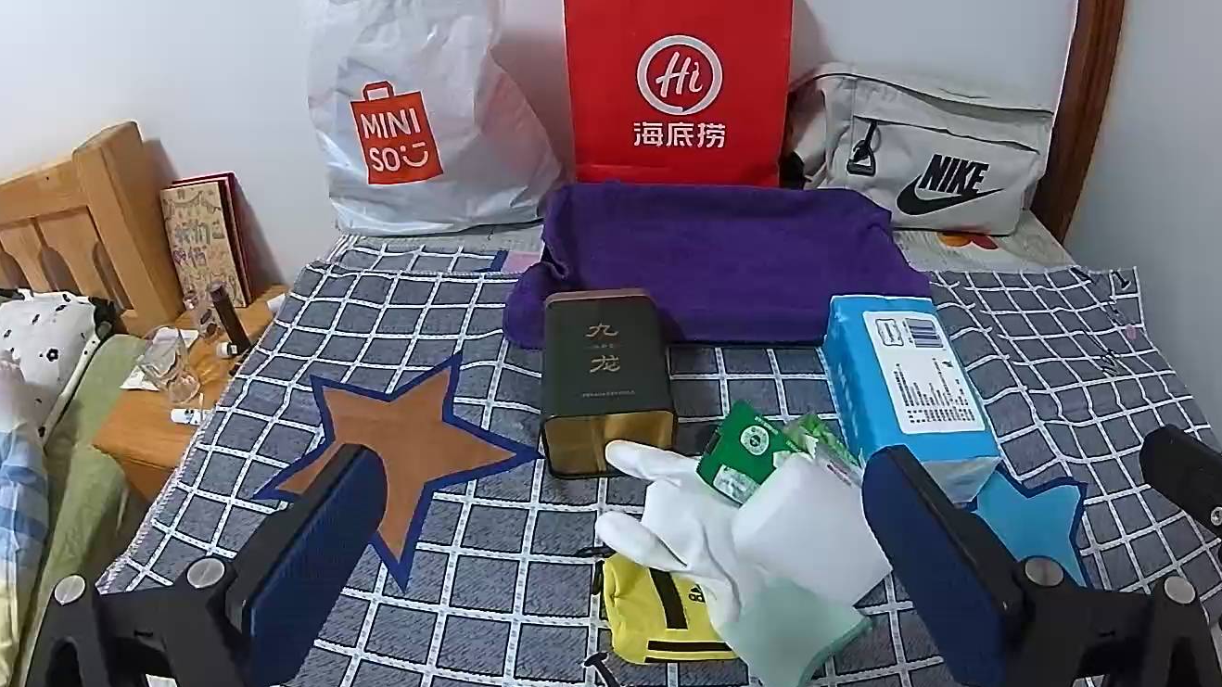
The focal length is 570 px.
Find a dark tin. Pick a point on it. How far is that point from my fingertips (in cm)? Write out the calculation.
Where the fingertips would meet: pixel (624, 436), depth: about 13.1 cm
Dark tin: pixel (604, 381), depth: about 33.8 cm
Forward = object depth - fingertip depth = 33.8 - 13.1 = 20.7 cm
Right of the fingertips: about -1.3 cm
Down from the fingertips: about 2.1 cm
Distance = sqrt(forward^2 + right^2 + down^2) = sqrt(20.7^2 + (-1.3)^2 + 2.1^2) = 20.8 cm
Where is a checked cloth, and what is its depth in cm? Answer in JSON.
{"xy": [469, 645], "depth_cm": 25.5}
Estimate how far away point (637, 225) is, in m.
0.59
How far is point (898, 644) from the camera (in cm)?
24.7
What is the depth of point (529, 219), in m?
0.60
